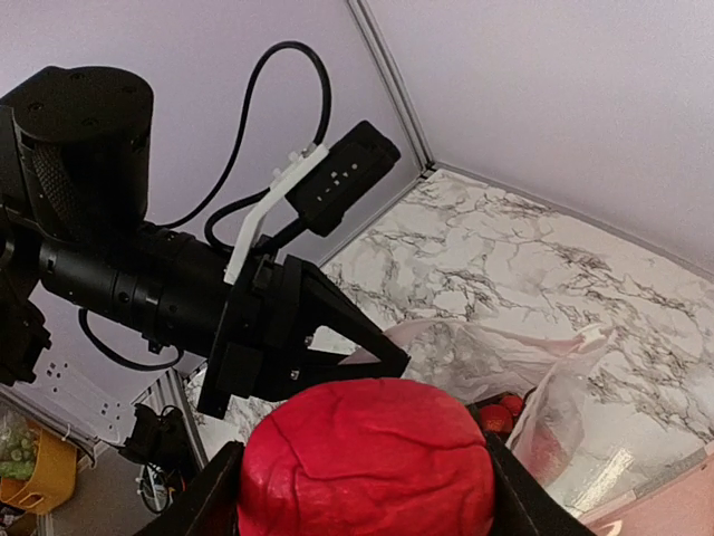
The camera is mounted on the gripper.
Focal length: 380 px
How much farther than pixel (102, 231) is pixel (289, 391) from the camera? 5.5cm more distance.
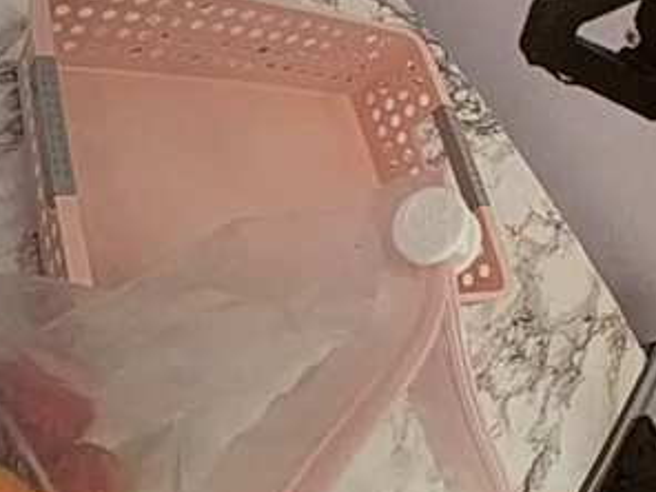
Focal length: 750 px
How much farther than pixel (220, 238) is pixel (346, 83) from the camera? 14.7cm more distance.
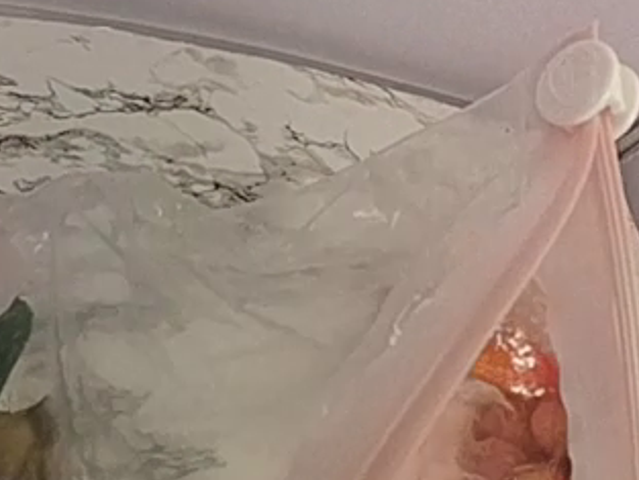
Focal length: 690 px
How much farther than pixel (111, 370) is pixel (474, 476) from the camera? 7.6cm more distance.
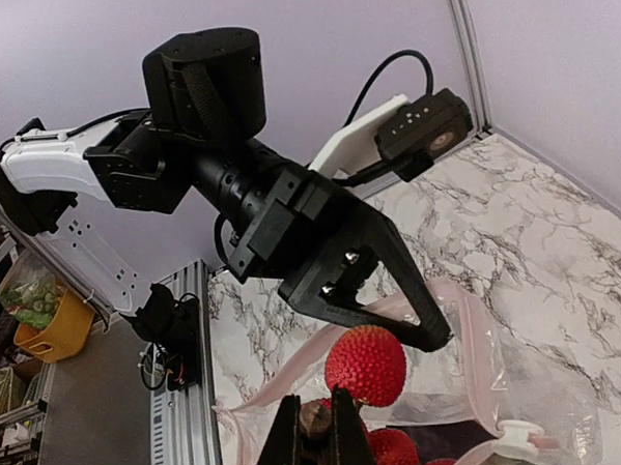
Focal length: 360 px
How much farther than pixel (199, 37) is pixel (104, 460) from the camera? 29.3cm more distance.
